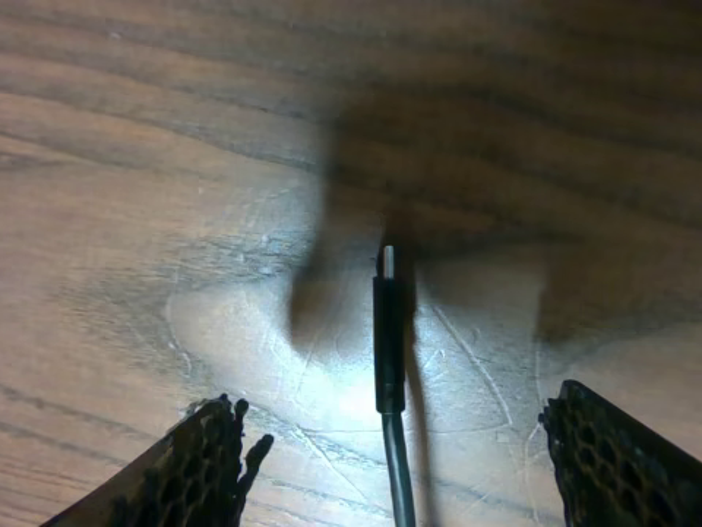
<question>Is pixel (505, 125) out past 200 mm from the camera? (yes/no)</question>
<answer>no</answer>
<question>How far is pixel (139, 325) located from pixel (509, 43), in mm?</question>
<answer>109 mm</answer>
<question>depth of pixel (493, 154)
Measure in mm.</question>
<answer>96 mm</answer>
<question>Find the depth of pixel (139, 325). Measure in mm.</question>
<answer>126 mm</answer>
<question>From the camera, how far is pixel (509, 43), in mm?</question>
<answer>89 mm</answer>
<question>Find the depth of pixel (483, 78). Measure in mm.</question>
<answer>92 mm</answer>
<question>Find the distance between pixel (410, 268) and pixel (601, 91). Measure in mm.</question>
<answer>53 mm</answer>
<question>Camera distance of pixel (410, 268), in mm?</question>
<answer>107 mm</answer>
